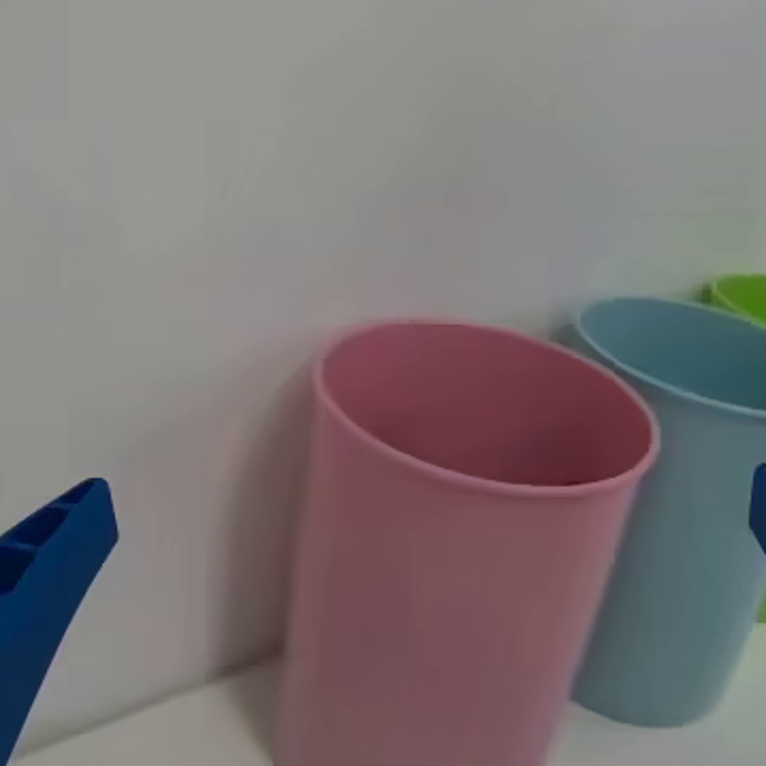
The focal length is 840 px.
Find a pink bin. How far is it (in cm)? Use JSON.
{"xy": [464, 577], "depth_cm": 34.4}
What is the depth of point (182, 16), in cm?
34.6
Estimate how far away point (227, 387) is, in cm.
42.0
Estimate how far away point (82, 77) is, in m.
0.33
